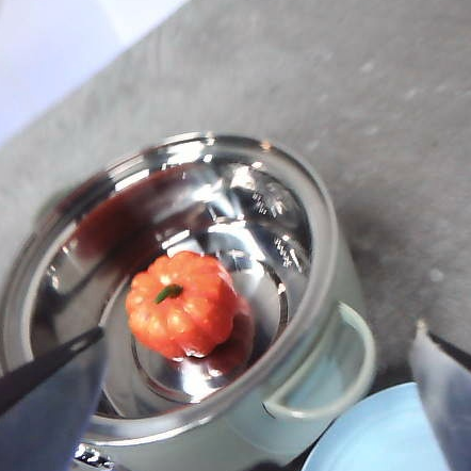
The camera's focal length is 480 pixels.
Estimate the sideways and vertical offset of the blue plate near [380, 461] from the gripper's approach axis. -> Aligning the claw with the blue plate near [380, 461] in the gripper's frame takes 8.2 cm to the right and 18.2 cm down.
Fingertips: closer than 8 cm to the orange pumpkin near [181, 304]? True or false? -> False
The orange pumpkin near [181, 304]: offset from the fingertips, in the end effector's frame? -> The gripper should go 5.3 cm to the left, 8.2 cm down and 17.5 cm forward.
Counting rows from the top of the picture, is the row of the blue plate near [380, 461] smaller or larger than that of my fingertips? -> The row number is larger for the blue plate near [380, 461].
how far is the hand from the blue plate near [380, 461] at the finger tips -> It's 24.3 cm.
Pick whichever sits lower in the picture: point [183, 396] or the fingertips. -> In the picture, point [183, 396] appears lower than the fingertips.
